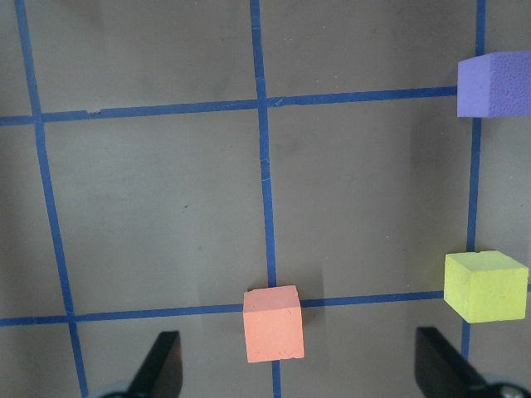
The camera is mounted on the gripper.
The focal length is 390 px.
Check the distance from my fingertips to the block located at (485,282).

approximately 32.4 cm

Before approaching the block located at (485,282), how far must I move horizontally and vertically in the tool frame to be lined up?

21.5 cm right, 5.5 cm down

